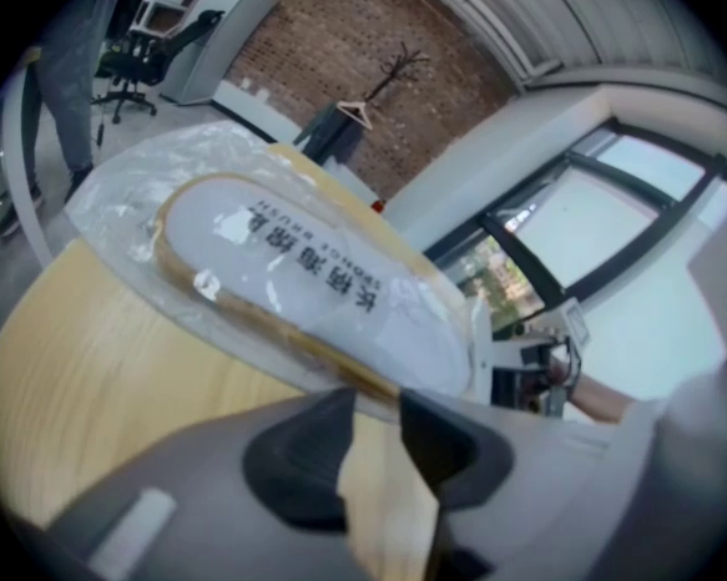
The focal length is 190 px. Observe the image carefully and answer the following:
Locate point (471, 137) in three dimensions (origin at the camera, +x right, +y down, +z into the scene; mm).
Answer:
(1068, -1564, 1423)

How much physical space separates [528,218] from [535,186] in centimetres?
24.2

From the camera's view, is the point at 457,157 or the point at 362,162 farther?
the point at 362,162

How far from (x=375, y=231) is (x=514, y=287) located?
1.063 meters

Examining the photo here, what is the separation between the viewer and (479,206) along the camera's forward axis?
114.1cm

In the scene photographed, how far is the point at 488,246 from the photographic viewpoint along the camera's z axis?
1.234m

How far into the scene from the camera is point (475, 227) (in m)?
1.224

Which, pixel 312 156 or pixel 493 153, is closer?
pixel 493 153

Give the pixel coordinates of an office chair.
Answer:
(129,65)

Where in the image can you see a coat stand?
(398,70)

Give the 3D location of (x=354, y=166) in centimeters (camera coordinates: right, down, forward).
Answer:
(-11.4, -145.3, 197.6)

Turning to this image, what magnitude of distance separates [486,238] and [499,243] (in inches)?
10.31

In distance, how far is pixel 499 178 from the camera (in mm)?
988

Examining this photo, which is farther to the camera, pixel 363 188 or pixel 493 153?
pixel 363 188

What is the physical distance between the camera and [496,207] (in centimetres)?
109.2

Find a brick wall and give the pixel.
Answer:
(349, 52)

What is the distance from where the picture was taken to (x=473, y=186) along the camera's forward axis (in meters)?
1.055

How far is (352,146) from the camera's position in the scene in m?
1.822

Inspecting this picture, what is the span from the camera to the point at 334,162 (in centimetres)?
194.9

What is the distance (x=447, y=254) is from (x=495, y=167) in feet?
2.383
